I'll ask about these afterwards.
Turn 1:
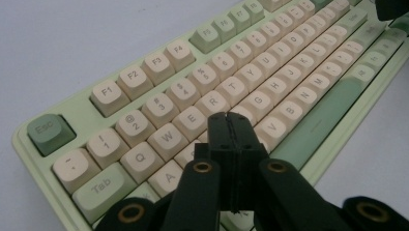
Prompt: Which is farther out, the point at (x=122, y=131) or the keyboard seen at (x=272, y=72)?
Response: keyboard seen at (x=272, y=72)

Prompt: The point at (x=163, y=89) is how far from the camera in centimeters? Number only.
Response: 15.0

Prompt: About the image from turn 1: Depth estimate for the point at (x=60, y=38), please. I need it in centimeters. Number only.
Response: 21.3

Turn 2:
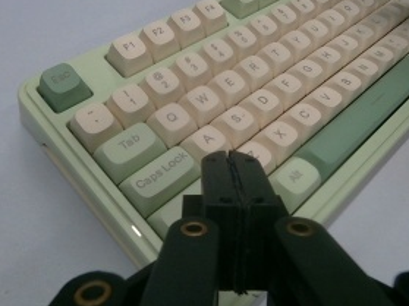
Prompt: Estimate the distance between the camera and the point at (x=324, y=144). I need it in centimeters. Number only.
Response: 14.9

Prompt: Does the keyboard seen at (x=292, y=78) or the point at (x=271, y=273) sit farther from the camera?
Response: keyboard seen at (x=292, y=78)

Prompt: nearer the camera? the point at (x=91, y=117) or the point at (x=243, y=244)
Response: point at (x=243, y=244)

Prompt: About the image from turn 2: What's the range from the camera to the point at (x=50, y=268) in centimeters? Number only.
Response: 13.2

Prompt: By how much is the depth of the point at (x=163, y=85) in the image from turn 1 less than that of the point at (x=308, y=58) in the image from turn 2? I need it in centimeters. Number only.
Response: 3.2

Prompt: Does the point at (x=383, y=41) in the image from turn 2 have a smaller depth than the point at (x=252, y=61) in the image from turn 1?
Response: Nope

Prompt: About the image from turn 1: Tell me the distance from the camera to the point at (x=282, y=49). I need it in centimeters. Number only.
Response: 17.8

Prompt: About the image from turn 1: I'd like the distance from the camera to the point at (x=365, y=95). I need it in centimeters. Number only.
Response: 16.7

